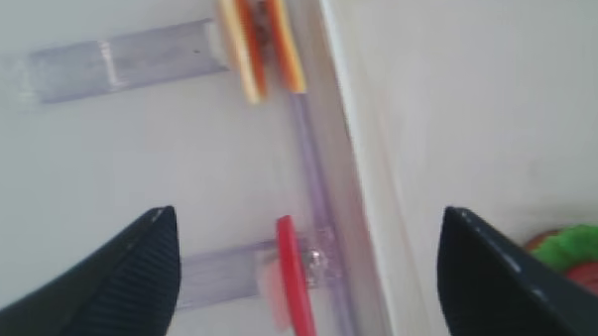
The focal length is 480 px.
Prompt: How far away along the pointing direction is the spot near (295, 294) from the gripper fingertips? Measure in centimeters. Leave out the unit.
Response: 8.9

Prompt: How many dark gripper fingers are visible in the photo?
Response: There are two dark gripper fingers visible.

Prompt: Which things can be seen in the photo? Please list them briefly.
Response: Orange-yellow strips, a thin red piece, clear plastic strips, a green and red item, dark gripper fingers

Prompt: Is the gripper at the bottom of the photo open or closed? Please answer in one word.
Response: Open

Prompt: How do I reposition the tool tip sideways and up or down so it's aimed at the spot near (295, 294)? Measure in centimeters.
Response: left 0.5 and down 10.1

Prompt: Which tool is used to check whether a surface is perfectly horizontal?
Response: A spirit level

